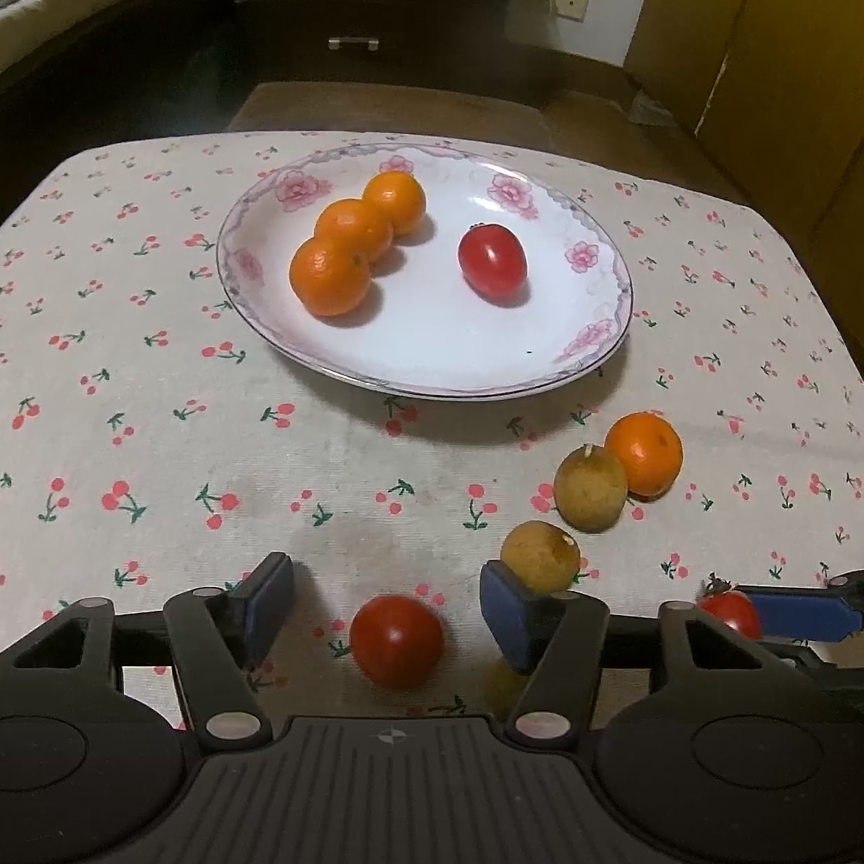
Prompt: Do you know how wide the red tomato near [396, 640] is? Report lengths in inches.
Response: 1.1

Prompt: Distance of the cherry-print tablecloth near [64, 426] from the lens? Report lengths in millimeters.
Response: 188

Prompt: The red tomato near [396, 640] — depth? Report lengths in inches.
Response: 5.6

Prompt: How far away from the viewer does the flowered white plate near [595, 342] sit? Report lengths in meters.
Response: 0.196

